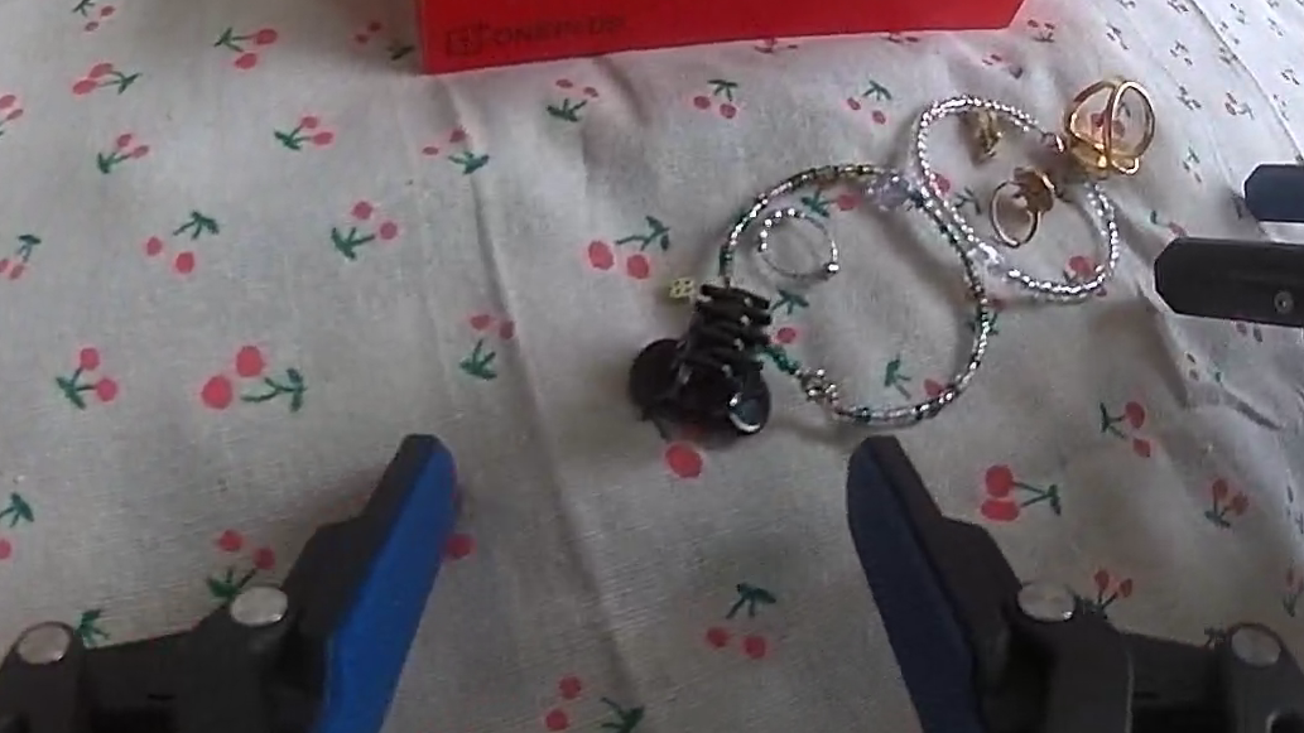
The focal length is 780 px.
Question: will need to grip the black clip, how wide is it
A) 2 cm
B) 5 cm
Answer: A

